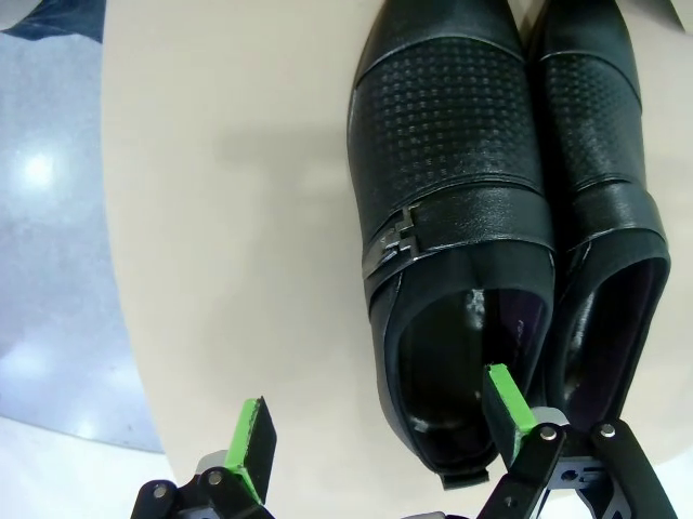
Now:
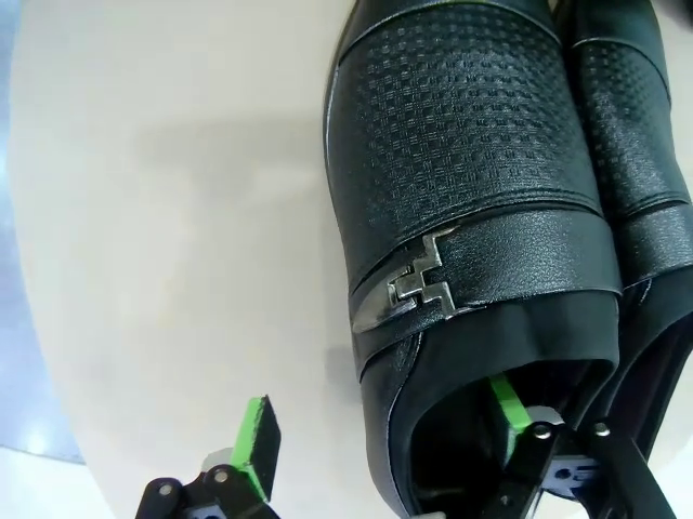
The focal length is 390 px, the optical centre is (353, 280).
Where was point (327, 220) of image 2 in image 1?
[351, 204]
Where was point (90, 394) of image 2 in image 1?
[162, 342]
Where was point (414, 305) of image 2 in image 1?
[395, 253]
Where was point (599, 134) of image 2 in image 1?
[554, 130]
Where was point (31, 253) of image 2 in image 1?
[122, 229]
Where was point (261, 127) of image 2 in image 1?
[301, 136]
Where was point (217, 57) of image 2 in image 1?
[267, 85]
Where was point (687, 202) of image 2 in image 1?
[628, 181]
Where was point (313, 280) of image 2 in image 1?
[341, 250]
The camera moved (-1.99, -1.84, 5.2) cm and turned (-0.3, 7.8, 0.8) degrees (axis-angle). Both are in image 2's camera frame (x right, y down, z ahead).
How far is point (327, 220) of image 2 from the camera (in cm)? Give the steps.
Match in image 1: (351, 204)
Lens distortion: small
With the camera's turn undone = (351, 204) rotated by (0.3, -7.8, -0.8) degrees = (296, 201)
Disparity in x = 296 − 327 = -31 px
Pixels from centre = 296 − 353 = -57 px
Depth = (focal length × move right − pixels from centre × move ahead) / disparity = (390 × (-1.99) − (-57) × 5.2) / (-31) = (-776.1 − (-296.4)) / (-31) = -479.7 / (-31) = 15.5 cm
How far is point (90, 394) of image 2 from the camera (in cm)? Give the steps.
Match in image 1: (162, 342)
Lens distortion: too large to triangulate
Depth ≈ 17.1 cm
